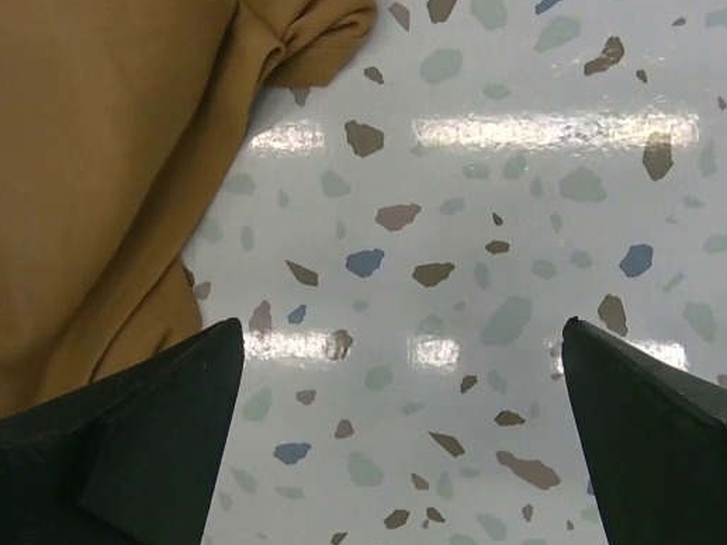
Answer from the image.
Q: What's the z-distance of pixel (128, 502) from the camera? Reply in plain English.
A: From where the picture was taken, pixel (128, 502) is about 9.2 centimetres away.
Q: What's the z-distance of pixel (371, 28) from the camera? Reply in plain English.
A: From where the picture was taken, pixel (371, 28) is about 24.6 centimetres away.
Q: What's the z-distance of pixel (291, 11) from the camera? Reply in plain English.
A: From where the picture was taken, pixel (291, 11) is about 23.0 centimetres away.
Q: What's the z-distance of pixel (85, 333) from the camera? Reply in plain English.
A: From where the picture was taken, pixel (85, 333) is about 27.7 centimetres away.
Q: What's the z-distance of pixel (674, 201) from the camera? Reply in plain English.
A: From where the picture was taken, pixel (674, 201) is about 22.5 centimetres away.
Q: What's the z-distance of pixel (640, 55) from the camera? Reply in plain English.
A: From where the picture was taken, pixel (640, 55) is about 22.2 centimetres away.
